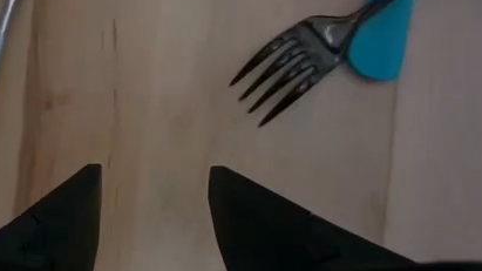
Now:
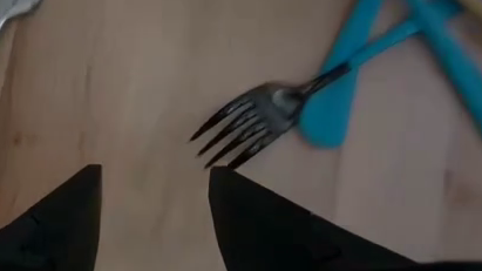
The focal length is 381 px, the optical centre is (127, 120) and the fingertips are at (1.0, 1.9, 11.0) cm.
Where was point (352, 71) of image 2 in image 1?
out of view
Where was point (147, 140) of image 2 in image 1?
[183, 90]
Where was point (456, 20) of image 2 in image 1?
out of view
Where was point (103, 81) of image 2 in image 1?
[132, 33]
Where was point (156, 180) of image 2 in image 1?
[197, 131]
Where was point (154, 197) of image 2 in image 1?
[196, 149]
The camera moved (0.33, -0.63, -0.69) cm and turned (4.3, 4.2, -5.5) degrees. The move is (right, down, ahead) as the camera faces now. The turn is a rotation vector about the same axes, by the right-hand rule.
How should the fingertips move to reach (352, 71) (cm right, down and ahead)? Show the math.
In image 1: out of view, so can't triangulate
Estimated depth: about 15.6 cm
Right of the camera = (x - centre x) * depth / focal length = (352 - 127) * 15.6 / 381 = 9.2 cm
Down from the camera = (y - centre y) * depth / focal length = (71 - 120) * 15.6 / 381 = -2.0 cm
From the fingertips = (right, down, depth) - fingertips = (9.2, -2.0, 15.6) - (1.0, 1.9, 11.0) = (8.2, -3.9, 4.6) cm
Between the fingers? no
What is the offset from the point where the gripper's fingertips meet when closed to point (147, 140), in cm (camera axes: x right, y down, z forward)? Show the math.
In image 1: (183, 90)
Lens distortion: small
Without the rotation = (183, 90) rotated by (-4.3, -4.2, 5.5) degrees = (156, 123)
Shift in y = 123 - 140 = -17 px
Pixels from centre = 123 - 120 = 3 px
Depth = (focal length * move down - pixels from centre * move ahead) / shift = (381 * (-0.63) - 3 * (-0.69)) / (-17) = (-240.03 - (-2.07)) / (-17) = -237.96 / (-17) = 14.0 cm
Right of the camera = (x - centre x) * depth / focal length = (147 - 127) * 14.0 / 381 = 0.7 cm
Down from the camera = (y - centre y) * depth / focal length = (140 - 120) * 14.0 / 381 = 0.7 cm
From the fingertips = (right, down, depth) - fingertips = (0.7, 0.7, 14.0) - (1.0, 1.9, 11.0) = (-0.3, -1.2, 3.0) cm
Between the fingers? no
